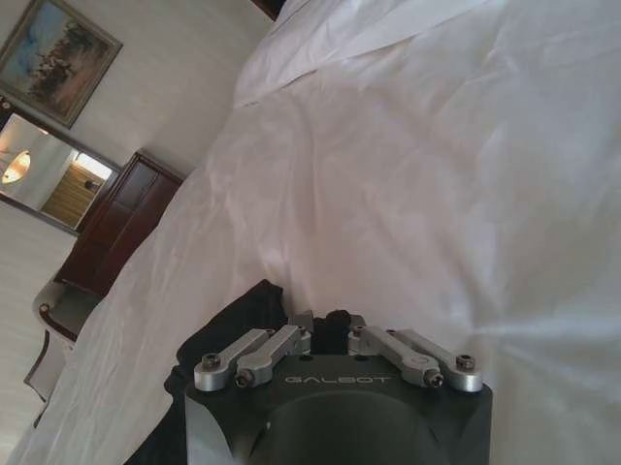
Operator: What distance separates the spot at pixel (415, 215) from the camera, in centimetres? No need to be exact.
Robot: 26 centimetres
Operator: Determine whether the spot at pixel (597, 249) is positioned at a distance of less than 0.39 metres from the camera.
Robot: yes
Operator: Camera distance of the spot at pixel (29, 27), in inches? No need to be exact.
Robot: 110 inches
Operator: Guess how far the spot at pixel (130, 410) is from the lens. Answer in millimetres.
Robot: 516 millimetres
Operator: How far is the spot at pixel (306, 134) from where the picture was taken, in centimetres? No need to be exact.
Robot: 54 centimetres
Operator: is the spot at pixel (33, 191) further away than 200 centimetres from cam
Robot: yes
